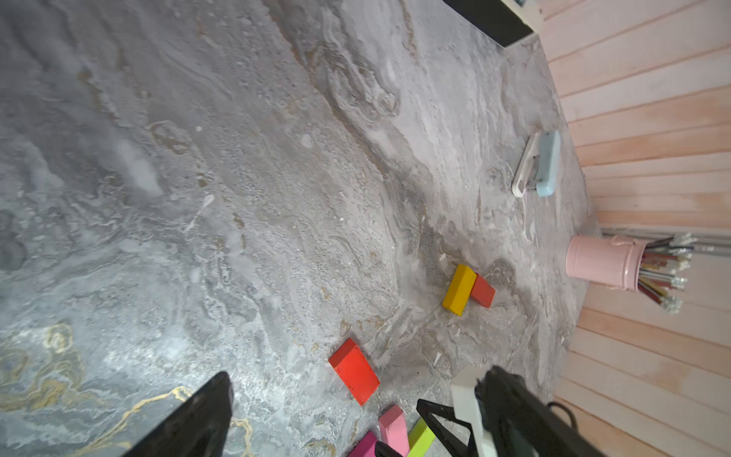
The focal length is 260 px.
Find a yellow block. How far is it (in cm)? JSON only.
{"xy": [463, 281], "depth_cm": 33.5}
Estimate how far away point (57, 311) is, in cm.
14.3
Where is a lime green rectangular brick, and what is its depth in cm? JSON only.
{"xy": [420, 435], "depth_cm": 32.1}
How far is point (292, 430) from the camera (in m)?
0.23
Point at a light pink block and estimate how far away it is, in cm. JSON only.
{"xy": [392, 422], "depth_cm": 28.8}
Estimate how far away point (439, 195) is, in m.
0.31
